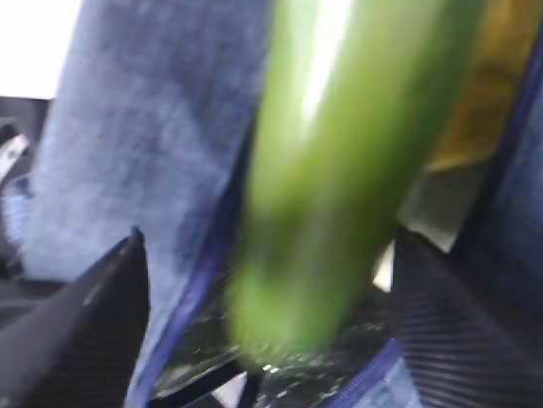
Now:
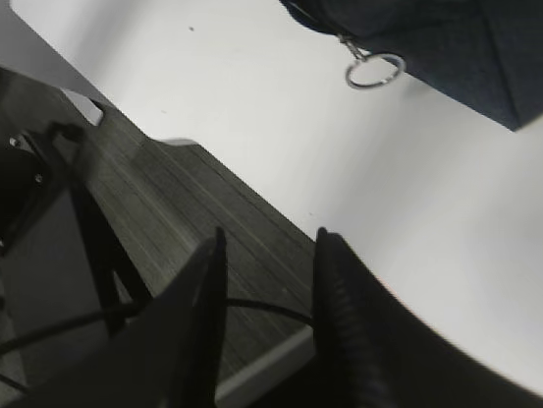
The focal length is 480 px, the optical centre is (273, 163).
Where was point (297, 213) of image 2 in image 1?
out of view
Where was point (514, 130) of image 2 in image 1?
out of view
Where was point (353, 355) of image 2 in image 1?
on the gripper
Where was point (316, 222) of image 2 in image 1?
out of view
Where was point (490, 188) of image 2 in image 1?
out of view
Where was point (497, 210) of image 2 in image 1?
out of view
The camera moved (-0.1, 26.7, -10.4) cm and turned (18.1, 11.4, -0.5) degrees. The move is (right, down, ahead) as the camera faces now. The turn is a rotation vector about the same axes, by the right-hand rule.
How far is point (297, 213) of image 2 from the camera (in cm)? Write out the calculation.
Match in image 1: out of view, so can't triangulate
Estimated depth ≈ 32.5 cm
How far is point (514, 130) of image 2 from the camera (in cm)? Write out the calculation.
Match in image 1: out of view, so can't triangulate
Estimated depth ≈ 25.3 cm
